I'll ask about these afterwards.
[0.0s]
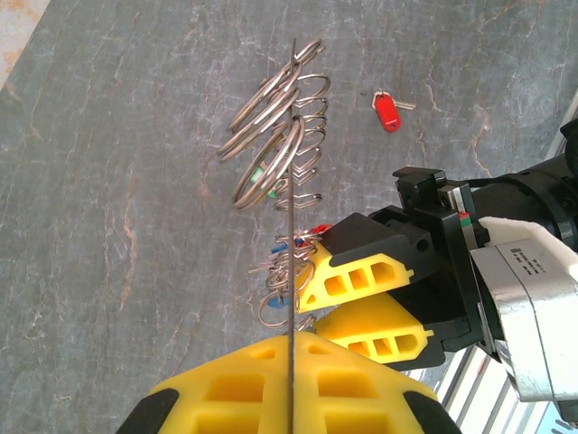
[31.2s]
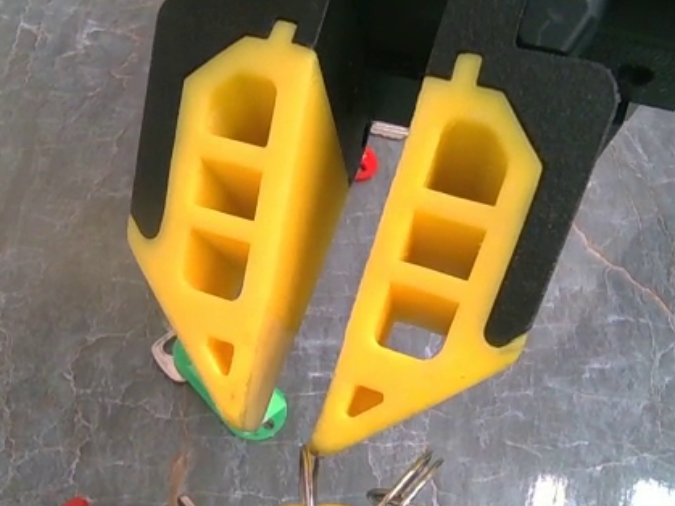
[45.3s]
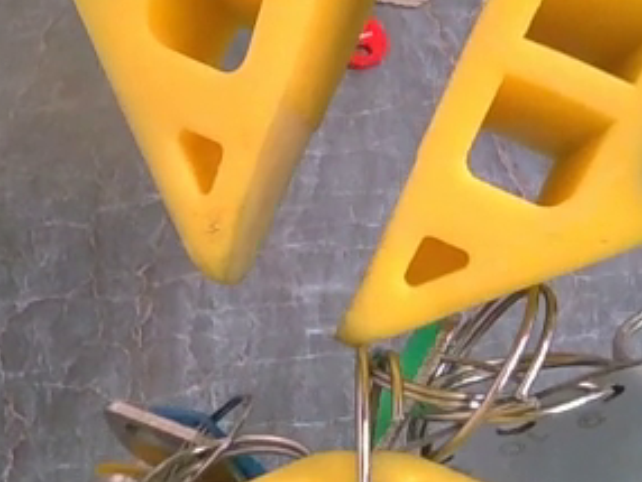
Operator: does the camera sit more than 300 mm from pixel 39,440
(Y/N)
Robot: N
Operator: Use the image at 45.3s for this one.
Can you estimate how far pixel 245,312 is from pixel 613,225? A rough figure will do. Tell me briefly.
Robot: About 180 mm.
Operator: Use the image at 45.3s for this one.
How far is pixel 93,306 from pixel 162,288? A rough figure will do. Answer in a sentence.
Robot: My estimate is 19 mm.
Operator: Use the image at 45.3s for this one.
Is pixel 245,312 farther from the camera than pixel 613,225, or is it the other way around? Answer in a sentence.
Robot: The more distant is pixel 245,312.
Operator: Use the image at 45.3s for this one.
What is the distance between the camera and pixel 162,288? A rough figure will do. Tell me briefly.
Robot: 254 mm, roughly.
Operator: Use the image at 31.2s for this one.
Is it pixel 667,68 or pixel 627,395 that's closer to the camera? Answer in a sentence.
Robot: Pixel 667,68 is nearer.
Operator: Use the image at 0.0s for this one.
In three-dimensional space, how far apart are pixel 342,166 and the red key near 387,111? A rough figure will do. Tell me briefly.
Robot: Estimated: 88 mm.
